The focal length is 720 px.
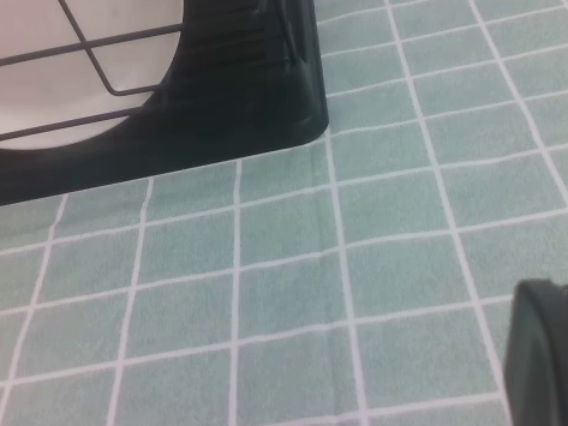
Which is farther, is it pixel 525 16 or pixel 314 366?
pixel 525 16

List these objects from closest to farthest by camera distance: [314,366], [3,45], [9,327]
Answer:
[314,366]
[9,327]
[3,45]

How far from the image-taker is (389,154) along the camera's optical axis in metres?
0.341

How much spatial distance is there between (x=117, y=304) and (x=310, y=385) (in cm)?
10.0

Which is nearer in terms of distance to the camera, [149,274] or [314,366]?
[314,366]

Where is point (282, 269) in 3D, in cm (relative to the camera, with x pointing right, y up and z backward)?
(-0.1, -2.4, -30.4)

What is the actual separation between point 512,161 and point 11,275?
234 mm

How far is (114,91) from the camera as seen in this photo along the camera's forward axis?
0.370 meters

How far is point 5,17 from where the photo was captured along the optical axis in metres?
0.376

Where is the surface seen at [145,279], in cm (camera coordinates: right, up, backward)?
(-6.0, -2.9, -31.9)

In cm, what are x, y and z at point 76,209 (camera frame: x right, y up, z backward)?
(-10.5, 0.2, -36.8)

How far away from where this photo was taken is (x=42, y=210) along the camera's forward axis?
37.4cm

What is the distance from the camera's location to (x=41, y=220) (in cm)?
36.8

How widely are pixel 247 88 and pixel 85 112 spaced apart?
3.42 inches

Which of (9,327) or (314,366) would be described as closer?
(314,366)

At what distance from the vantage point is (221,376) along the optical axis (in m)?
0.270

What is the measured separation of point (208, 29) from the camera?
17.44 inches

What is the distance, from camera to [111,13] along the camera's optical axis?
0.372 metres

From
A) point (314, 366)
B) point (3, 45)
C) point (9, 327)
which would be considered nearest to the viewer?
point (314, 366)

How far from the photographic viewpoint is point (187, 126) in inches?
14.44

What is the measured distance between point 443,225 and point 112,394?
0.147 metres

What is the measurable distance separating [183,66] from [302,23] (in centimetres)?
7.4

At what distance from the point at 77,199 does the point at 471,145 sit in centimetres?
19.8
